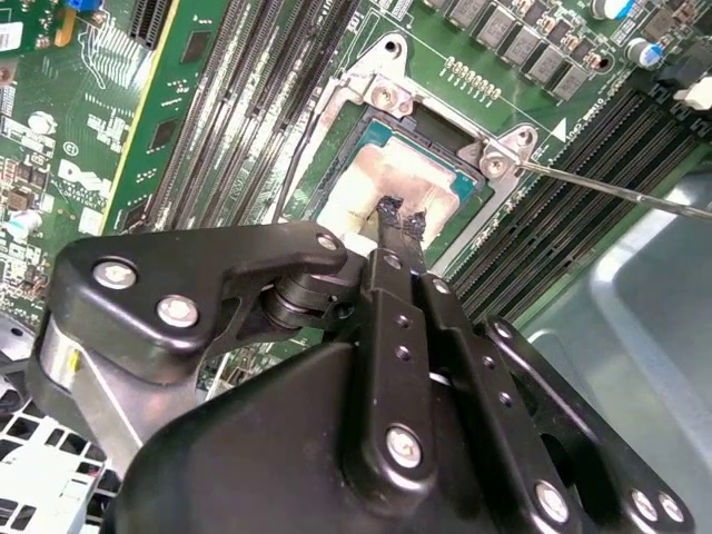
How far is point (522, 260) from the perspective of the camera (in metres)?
0.18

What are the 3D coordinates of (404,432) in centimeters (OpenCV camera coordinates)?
(0.7, 2.4, 6.4)

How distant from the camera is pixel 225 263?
0.284 feet

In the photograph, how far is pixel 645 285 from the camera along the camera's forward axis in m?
0.17

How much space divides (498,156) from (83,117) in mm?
145

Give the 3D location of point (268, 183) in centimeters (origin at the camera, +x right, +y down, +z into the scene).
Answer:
(-3.2, -3.0, 16.4)

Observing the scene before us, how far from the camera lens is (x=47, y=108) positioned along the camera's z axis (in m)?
0.15

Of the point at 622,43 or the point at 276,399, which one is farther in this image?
the point at 622,43

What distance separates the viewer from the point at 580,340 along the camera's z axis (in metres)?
0.18

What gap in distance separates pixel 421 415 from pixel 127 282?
51 millimetres

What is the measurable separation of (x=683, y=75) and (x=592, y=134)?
30mm

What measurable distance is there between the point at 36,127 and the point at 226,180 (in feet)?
0.22

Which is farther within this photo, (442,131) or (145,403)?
(442,131)

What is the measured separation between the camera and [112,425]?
6.5 cm

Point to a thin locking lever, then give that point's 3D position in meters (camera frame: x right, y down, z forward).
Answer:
(622, 190), at (0.070, -0.019, 0.114)

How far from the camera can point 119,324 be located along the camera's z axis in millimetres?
64

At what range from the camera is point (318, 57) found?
5.51 inches

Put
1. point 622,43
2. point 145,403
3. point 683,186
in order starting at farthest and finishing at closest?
point 683,186
point 622,43
point 145,403
